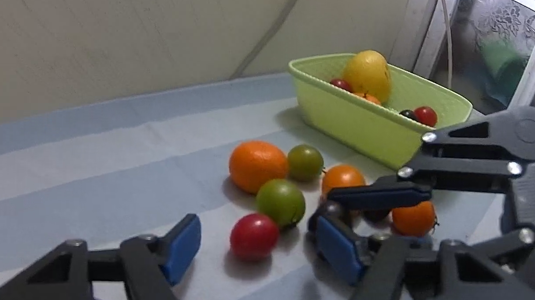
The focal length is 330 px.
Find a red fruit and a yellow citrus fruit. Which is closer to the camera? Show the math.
Red fruit: at (255, 232), depth: about 15.9 cm
Yellow citrus fruit: at (367, 75), depth: about 34.8 cm
Compare the depths: 15.9 < 34.8
Closer: red fruit
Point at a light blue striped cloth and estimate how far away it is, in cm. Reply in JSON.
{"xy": [105, 173], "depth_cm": 20.6}
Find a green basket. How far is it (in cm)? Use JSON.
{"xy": [375, 129], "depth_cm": 26.2}
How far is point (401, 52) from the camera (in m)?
0.664
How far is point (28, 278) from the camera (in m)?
0.064
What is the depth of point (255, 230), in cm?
16.0
